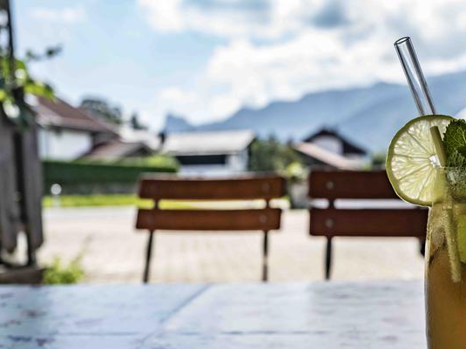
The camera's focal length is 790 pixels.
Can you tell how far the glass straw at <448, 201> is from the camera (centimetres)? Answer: Maybe 40.7 centimetres.
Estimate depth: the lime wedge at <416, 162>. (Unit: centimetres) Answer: It's 44.6 centimetres away.
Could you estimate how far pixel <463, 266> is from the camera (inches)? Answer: It's about 15.9 inches away.
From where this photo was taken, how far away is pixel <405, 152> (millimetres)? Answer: Its depth is about 447 millimetres.
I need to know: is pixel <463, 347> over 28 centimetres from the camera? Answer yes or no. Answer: yes
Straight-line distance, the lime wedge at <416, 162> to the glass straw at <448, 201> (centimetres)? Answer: 4.8 centimetres
